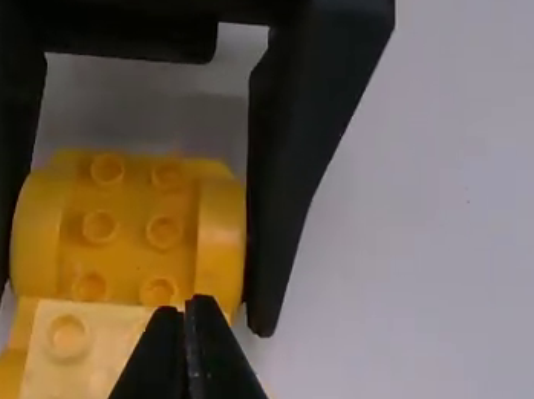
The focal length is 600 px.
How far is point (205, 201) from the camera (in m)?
0.139
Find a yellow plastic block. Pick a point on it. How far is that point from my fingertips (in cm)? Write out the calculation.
Where the fingertips would meet: at (186, 334), depth ≈ 9.5 cm
Yellow plastic block: at (113, 227), depth ≈ 13.9 cm
Ahead = object depth - fingertip depth = 13.9 - 9.5 = 4.4 cm
Right of the fingertips ≈ -1.7 cm
Down from the fingertips ≈ -0.9 cm
Straight-line distance = sqrt(ahead^2 + right^2 + down^2) = sqrt(4.4^2 + (-1.7)^2 + (-0.9)^2) = 4.8 cm
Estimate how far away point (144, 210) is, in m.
0.142
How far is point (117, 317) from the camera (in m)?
0.121
